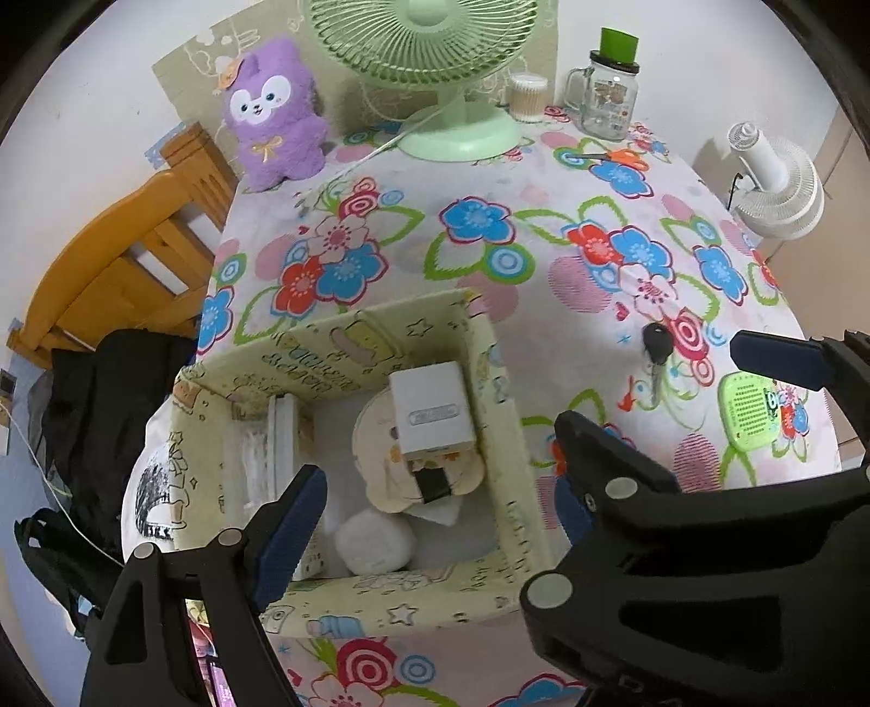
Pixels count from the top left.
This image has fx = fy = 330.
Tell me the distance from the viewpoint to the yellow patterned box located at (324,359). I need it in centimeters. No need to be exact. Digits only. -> 19
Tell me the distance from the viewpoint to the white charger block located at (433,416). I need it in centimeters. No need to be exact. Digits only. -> 17
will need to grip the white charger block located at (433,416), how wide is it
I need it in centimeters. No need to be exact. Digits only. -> 4
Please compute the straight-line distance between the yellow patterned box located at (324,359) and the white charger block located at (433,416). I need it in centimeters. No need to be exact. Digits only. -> 7
